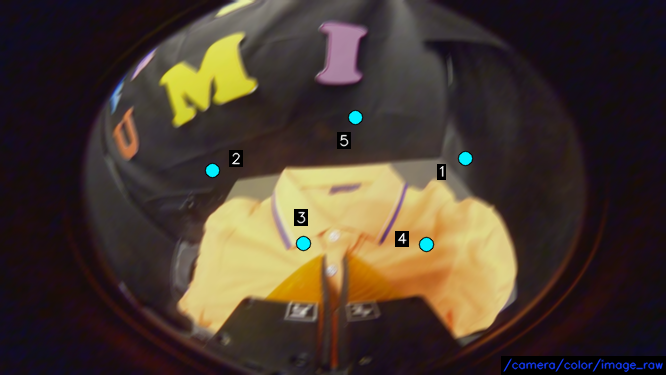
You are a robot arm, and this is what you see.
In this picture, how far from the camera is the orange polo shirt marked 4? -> Close to 0.126 meters.
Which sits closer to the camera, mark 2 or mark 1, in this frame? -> It looks like mark 1 is nearer.
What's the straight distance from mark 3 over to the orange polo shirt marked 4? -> My estimate is 0.113 meters.
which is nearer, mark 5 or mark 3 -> Mark 3 is nearer.
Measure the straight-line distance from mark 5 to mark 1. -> Roughly 0.389 meters.
